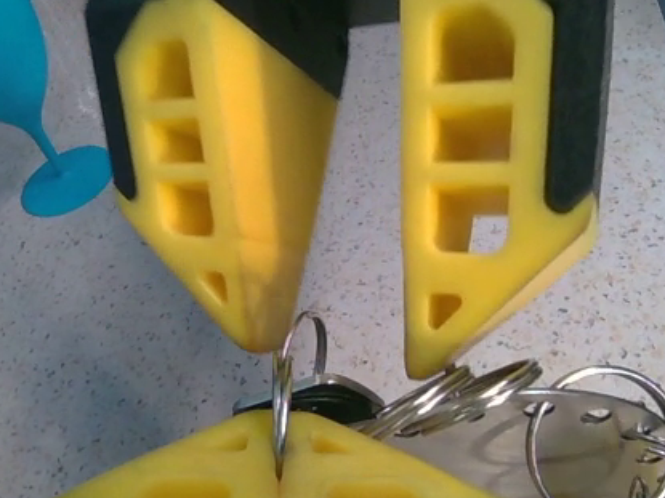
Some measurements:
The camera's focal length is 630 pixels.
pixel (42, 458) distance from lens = 301 mm
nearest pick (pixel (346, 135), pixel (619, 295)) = pixel (619, 295)
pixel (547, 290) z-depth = 309 mm
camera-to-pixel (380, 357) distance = 304 mm
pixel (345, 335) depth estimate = 315 mm
